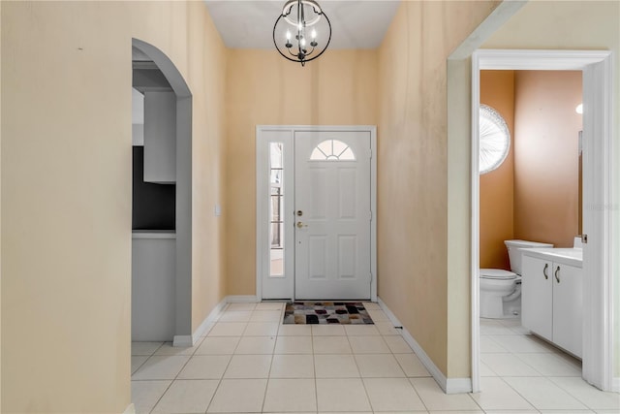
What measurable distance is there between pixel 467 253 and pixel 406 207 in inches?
36.1

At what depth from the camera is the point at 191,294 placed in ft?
8.89

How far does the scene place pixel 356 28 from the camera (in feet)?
11.4

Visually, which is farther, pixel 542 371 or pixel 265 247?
pixel 265 247

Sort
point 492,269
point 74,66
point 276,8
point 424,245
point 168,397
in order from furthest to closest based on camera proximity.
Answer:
point 492,269 > point 276,8 > point 424,245 > point 168,397 > point 74,66

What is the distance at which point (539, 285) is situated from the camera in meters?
2.70

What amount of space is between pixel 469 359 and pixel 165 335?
238 cm

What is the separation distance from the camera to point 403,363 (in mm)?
2400

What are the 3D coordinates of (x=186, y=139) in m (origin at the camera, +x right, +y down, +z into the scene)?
(-1.05, -0.58, 2.73)

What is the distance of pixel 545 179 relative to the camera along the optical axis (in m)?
3.35

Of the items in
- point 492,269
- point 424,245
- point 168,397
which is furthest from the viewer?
point 492,269

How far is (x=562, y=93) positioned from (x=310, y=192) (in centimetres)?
277

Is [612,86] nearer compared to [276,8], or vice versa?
[612,86]

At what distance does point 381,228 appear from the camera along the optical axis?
3842 mm

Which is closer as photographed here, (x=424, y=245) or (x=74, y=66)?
(x=74, y=66)

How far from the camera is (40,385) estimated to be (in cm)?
110

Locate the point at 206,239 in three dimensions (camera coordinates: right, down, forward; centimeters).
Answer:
(-100, 32, 312)

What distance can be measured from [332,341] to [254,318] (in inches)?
38.6

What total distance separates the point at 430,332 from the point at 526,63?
1915mm

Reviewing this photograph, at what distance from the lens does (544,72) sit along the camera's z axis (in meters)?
3.35

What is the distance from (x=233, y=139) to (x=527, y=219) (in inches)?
139

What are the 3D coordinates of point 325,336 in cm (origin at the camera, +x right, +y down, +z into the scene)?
(13, 116, 289)

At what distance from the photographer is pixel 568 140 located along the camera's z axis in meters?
3.11
